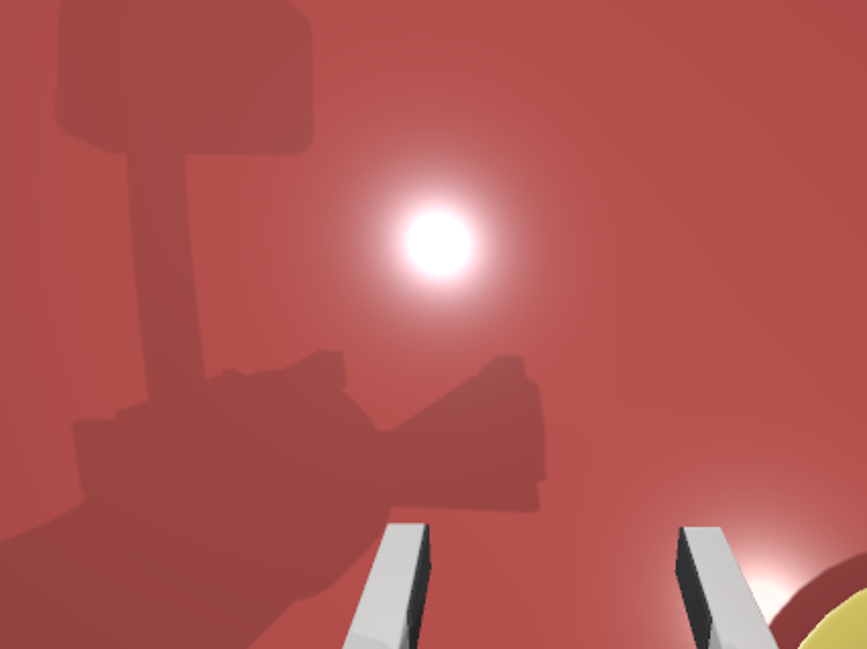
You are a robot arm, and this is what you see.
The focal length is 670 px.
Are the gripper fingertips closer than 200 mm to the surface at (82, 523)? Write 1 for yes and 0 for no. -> 0
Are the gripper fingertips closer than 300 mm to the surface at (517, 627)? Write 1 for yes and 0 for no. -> 1
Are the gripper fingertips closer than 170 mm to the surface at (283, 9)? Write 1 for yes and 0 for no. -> 0
